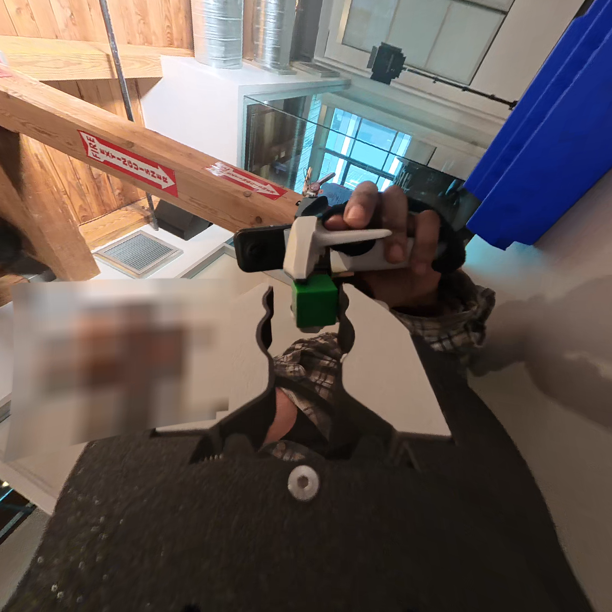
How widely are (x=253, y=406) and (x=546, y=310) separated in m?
0.382

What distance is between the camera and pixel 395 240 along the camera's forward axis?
0.616 feet

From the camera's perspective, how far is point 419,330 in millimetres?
266

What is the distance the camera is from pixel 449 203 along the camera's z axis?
2.539 m

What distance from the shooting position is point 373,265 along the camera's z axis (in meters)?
0.202

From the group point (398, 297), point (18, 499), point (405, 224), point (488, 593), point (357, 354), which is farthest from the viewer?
point (18, 499)

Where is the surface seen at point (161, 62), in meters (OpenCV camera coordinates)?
(-1.190, -2.001, 2.109)

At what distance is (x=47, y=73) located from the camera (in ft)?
5.042

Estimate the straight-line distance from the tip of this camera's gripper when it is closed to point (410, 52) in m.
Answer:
5.324

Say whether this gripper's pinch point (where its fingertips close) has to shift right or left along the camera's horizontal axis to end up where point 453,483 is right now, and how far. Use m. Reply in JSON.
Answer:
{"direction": "right", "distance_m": 0.031}

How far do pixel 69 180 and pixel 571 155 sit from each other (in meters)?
3.067

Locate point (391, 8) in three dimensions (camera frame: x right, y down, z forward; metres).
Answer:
(1.174, -4.100, 3.534)

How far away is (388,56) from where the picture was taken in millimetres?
2624

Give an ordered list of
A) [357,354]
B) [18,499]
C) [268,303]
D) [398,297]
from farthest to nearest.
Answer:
[18,499]
[398,297]
[268,303]
[357,354]

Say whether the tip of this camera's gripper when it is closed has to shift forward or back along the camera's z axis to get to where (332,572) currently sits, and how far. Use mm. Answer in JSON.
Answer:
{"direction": "back", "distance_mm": 104}

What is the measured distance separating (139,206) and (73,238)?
1.056m

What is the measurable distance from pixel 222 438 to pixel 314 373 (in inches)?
14.18

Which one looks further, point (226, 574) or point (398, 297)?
point (398, 297)

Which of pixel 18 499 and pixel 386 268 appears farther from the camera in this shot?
pixel 18 499

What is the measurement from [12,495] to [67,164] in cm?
247.5

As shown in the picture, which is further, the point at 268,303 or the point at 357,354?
the point at 268,303

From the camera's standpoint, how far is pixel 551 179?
0.334 m

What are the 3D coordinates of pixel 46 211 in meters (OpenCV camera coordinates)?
(-1.679, -0.610, 1.658)

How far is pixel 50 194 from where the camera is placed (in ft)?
5.365

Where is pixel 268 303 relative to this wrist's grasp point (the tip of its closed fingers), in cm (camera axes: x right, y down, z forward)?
(-1.7, 0.8, -2.4)

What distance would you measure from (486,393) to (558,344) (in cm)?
10.4

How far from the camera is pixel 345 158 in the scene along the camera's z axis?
158.55 inches
